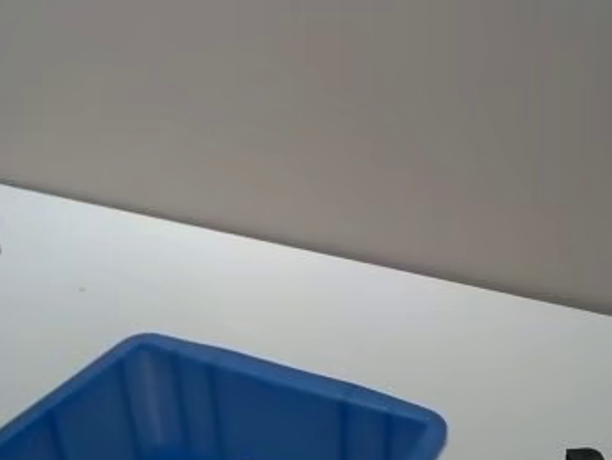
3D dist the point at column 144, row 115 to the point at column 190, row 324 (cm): 22
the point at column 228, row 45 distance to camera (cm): 58
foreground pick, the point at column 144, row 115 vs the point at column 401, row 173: point at column 401, row 173
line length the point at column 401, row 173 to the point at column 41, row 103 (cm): 35
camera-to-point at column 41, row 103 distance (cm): 70
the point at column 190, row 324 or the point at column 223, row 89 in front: point at column 190, row 324
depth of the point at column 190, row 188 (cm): 66
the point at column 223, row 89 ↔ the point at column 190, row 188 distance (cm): 10
